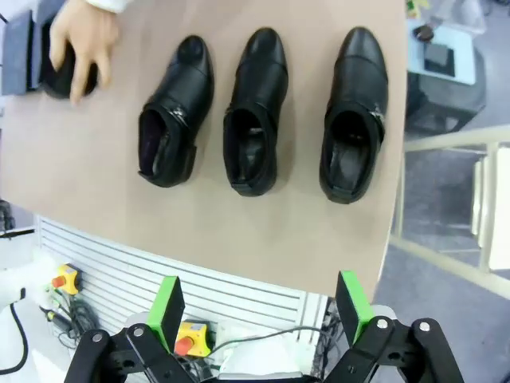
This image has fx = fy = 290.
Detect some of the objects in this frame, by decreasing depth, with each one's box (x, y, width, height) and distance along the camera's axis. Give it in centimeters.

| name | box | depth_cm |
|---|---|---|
| light blue tray | [407, 19, 69, 66] | 68.5 |
| white metal chair | [390, 125, 120, 174] | 55.0 |

